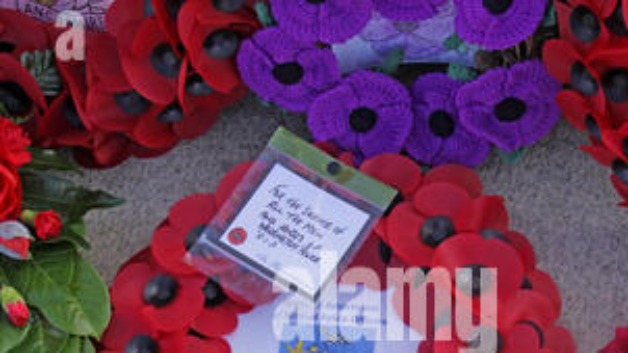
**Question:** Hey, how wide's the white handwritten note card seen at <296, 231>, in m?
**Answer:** 0.099 m

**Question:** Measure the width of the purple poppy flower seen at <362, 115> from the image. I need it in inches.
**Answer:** 3.7 in

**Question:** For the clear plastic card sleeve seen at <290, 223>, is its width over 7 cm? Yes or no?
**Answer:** Yes

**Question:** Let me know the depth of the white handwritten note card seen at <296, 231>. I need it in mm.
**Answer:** 1524 mm

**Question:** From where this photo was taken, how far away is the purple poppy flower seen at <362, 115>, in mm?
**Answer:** 1553 mm

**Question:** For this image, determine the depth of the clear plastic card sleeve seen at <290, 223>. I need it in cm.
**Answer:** 152.7 cm

